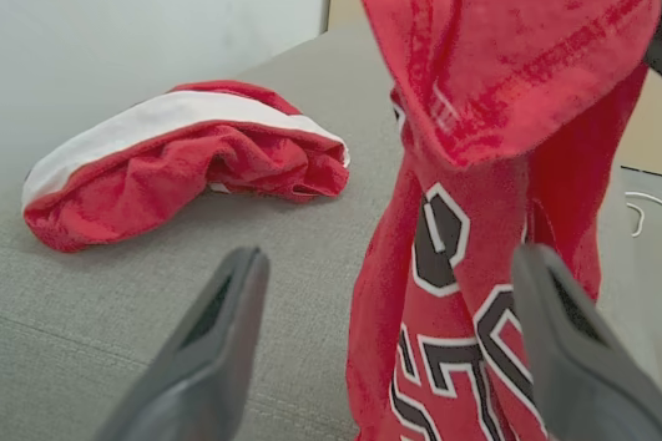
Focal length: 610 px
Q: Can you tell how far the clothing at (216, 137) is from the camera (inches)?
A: 15.7
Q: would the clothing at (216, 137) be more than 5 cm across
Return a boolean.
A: True
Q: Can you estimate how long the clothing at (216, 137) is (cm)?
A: 21.2
